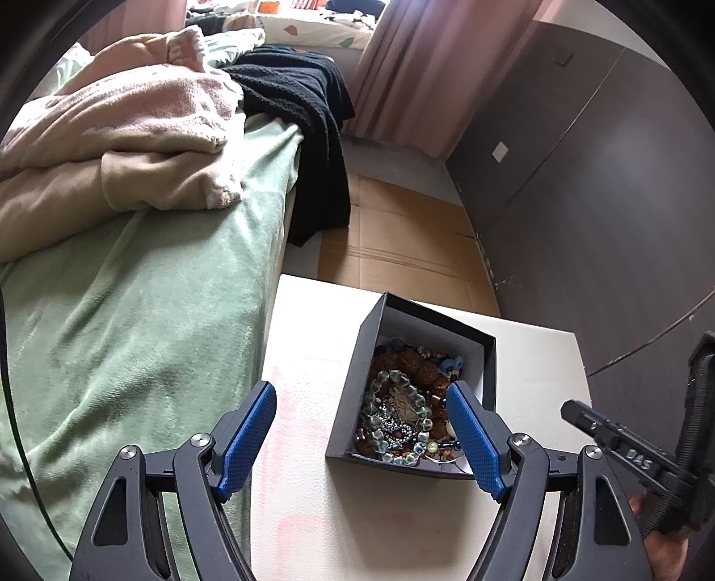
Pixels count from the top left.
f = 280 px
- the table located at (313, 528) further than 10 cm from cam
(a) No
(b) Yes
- b
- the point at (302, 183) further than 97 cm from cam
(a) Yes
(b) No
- b
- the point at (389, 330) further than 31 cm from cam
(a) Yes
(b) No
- b
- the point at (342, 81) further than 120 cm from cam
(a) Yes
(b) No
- b
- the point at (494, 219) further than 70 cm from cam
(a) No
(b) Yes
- b
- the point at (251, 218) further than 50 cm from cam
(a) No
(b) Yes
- a
